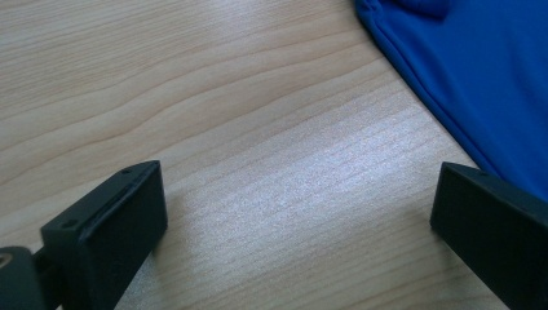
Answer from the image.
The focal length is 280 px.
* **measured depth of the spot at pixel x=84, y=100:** 12.2cm
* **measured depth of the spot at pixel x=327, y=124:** 11.6cm
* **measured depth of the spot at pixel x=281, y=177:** 10.5cm
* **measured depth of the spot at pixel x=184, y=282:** 8.9cm
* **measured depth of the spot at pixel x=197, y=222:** 9.8cm
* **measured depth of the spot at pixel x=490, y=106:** 11.9cm
